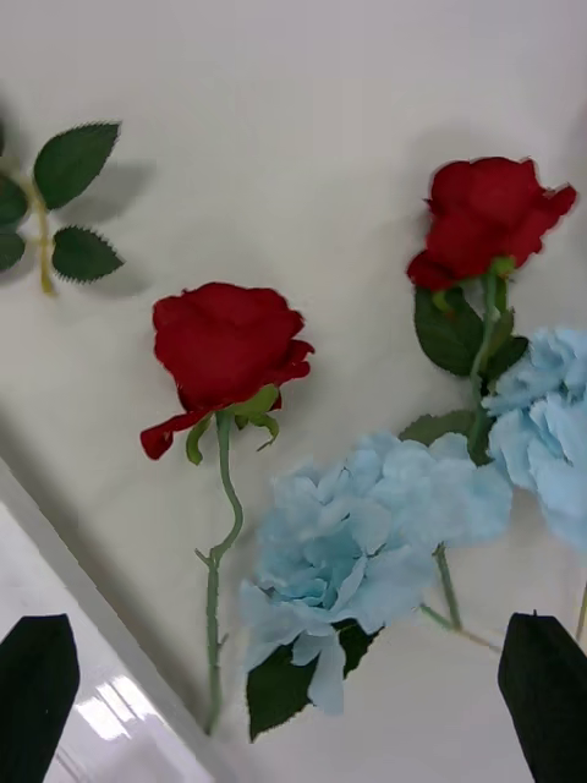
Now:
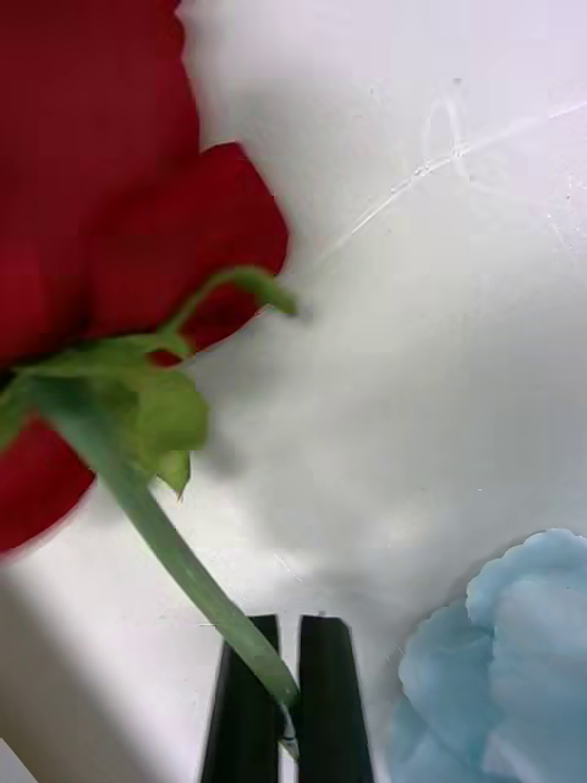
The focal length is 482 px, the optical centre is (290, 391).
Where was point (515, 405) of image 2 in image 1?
[296, 432]
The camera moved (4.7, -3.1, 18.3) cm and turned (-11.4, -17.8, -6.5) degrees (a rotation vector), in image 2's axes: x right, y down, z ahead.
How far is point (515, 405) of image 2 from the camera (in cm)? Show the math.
Match in image 1: (296, 432)
Lens distortion: small
With the camera's turn undone = (296, 432) rotated by (11.4, 17.8, 6.5) degrees = (452, 344)
Shift in x = 452 − 515 = -63 px
Pixels from centre = 452 − 290 = 162 px
Depth = (focal length × move right − pixels from centre × move ahead) ÷ shift = (482 × 4.7 − 162 × 18.3) ÷ (-63) = (2265.4 − 2964.6) ÷ (-63) = -699.2 ÷ (-63) = 11.1 cm
